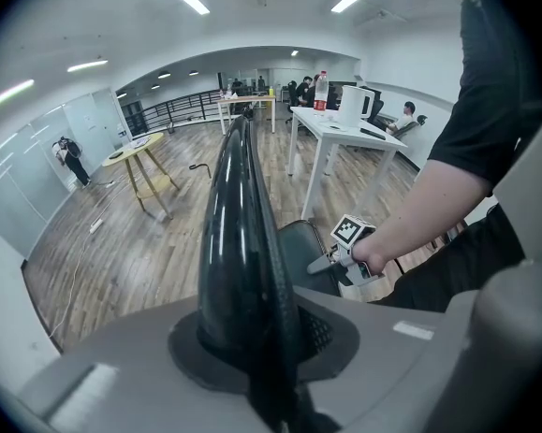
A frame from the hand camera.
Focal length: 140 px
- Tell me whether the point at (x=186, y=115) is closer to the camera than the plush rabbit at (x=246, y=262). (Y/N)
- The camera can't see the plush rabbit from here.
- When you look at this photo, can you tell me which of the two, the point at (x=353, y=231) or the seat at (x=298, y=252), is positioned farther away from the camera that took it? Reply in plain English.
- Of the point at (x=353, y=231) and the seat at (x=298, y=252), the one with the larger depth is the seat at (x=298, y=252).
